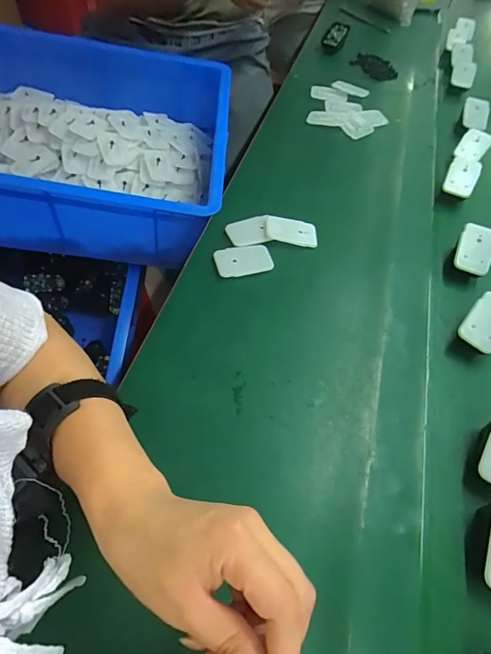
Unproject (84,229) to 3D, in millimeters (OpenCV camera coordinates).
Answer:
(-233, -142, 566)

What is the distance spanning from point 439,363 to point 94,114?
25.82 inches

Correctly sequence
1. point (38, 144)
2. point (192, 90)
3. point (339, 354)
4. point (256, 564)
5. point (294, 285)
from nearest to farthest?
1. point (256, 564)
2. point (339, 354)
3. point (294, 285)
4. point (38, 144)
5. point (192, 90)

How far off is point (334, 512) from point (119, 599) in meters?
0.180

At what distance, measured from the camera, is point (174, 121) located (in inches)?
29.03

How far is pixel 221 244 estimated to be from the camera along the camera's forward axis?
1.616 ft

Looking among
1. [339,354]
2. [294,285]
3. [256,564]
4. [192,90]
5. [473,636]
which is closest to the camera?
[256,564]

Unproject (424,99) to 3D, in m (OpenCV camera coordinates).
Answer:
(0.300, -0.381, 0.652)

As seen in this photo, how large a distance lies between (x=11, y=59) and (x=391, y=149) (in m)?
0.679

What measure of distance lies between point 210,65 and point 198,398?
1.869ft

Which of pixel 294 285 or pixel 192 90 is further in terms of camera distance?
pixel 192 90

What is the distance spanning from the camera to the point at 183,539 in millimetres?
194

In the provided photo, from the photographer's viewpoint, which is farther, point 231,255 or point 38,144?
point 38,144

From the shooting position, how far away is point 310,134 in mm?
661

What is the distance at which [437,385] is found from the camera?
0.413 m

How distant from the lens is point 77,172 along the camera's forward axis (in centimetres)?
61.7

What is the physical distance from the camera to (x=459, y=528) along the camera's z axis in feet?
1.120

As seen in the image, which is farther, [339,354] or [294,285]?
[294,285]

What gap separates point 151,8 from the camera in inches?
30.36

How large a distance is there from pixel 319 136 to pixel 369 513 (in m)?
0.584

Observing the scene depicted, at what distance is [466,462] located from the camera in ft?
1.212

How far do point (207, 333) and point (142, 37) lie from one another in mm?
784

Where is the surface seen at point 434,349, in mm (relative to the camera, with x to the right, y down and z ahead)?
(211, 26, 436)
